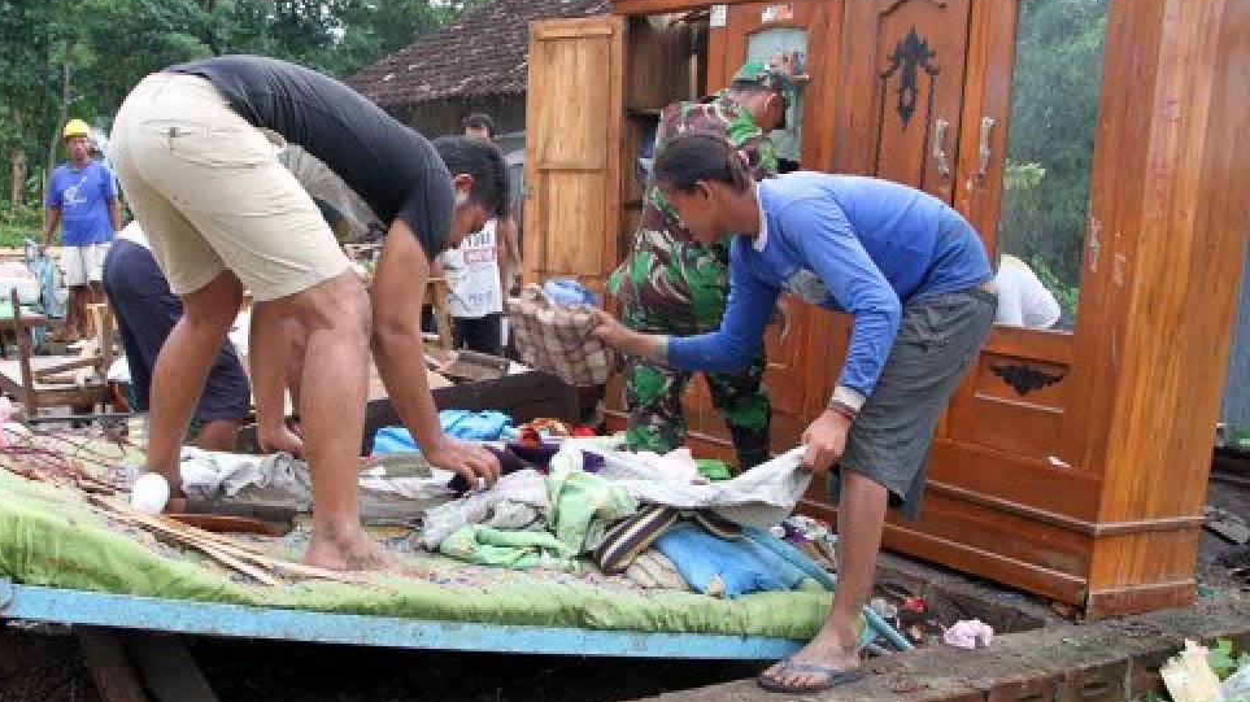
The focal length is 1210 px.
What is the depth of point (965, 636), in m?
3.531
